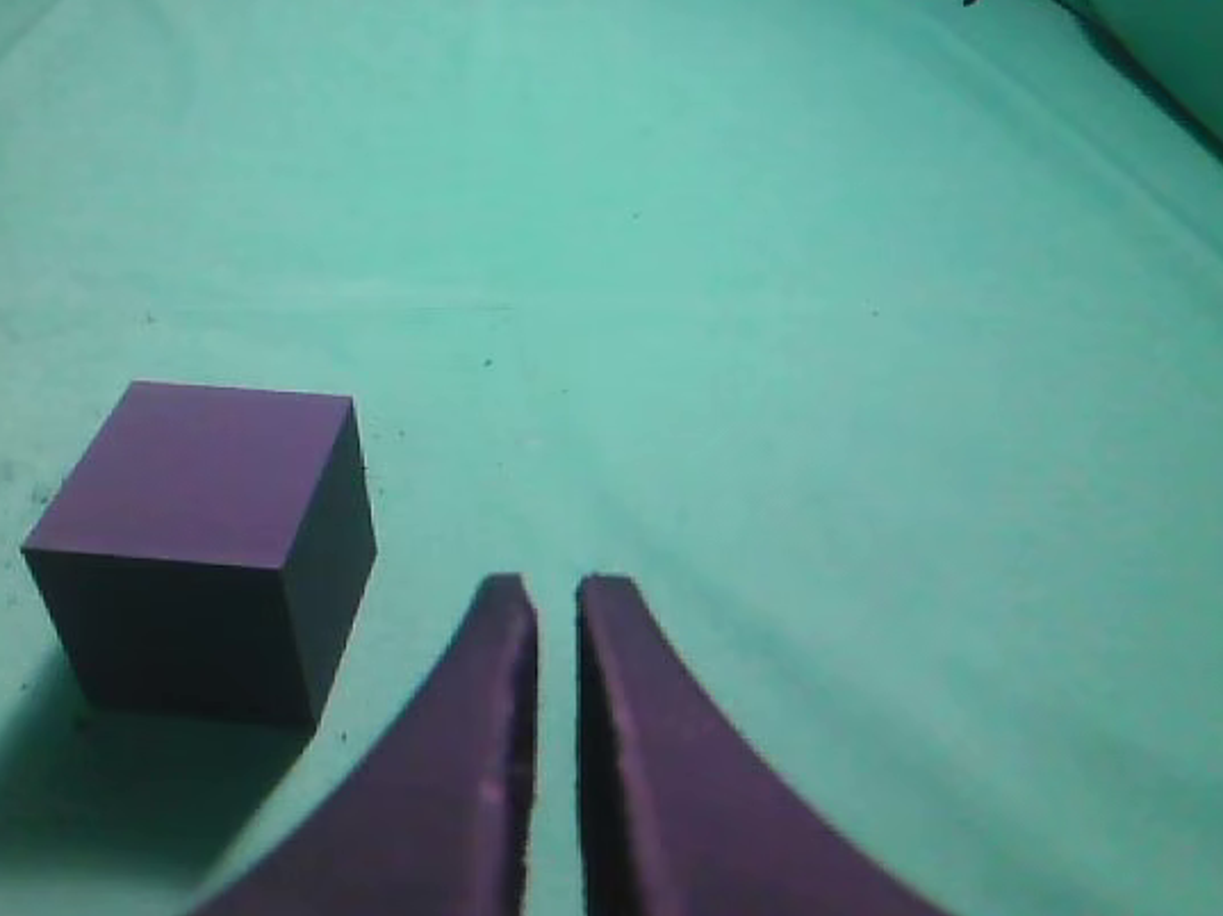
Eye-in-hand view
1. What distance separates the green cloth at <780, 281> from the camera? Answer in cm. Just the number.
39
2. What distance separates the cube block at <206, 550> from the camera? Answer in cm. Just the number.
22
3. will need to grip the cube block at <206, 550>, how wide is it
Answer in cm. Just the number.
8
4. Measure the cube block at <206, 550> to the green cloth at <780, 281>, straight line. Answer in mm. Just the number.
229
